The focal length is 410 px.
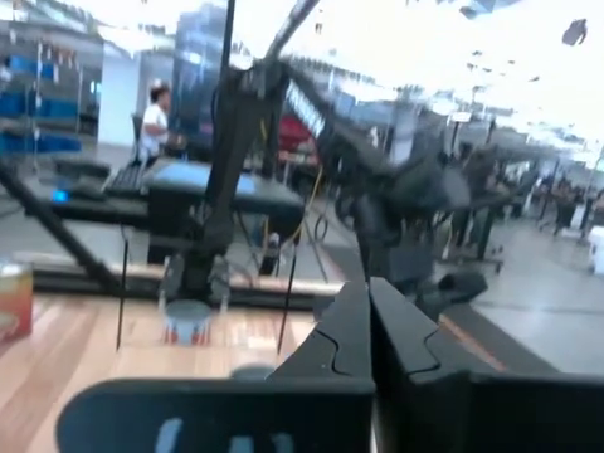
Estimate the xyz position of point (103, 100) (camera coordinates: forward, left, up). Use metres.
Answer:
(4.568, 2.168, 1.386)

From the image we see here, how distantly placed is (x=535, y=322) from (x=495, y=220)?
70.41 inches

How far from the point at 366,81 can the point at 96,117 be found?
3.051 meters

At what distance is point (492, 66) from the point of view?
14.766 ft

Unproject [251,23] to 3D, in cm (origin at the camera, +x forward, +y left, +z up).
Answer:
(395.5, 48.6, 195.4)

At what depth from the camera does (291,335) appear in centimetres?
70.3

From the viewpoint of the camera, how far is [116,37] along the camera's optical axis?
442.5 centimetres

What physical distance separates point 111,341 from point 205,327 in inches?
5.37

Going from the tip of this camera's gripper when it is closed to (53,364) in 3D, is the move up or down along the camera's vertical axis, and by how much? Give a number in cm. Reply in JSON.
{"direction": "down", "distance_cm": 15.5}

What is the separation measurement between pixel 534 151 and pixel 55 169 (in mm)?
4934

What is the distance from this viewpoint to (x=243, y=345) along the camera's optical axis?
64.5 centimetres

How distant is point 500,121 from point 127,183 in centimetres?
456.1

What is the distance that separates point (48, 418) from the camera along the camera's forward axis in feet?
1.426

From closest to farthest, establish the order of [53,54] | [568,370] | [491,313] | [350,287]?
[350,287] < [568,370] < [491,313] < [53,54]

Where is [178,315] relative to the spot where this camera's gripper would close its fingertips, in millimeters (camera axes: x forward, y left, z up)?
(487, 193, -108)

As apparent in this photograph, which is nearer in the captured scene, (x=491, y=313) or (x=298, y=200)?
(x=298, y=200)

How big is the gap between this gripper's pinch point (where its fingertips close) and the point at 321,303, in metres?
0.734

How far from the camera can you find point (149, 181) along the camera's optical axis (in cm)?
113.4

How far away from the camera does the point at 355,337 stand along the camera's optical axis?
0.236 ft

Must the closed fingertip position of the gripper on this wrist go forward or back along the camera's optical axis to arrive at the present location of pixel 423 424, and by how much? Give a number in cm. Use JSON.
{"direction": "back", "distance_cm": 4.8}

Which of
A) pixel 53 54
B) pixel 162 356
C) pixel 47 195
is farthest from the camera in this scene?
pixel 53 54

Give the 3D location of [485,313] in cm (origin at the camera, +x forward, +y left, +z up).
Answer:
(327.5, -150.4, -71.8)

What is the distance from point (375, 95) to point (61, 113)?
11.466ft

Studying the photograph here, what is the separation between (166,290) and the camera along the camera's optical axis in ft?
2.426

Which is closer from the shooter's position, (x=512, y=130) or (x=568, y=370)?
(x=568, y=370)

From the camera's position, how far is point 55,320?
2.072ft

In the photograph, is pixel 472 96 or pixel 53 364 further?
pixel 472 96
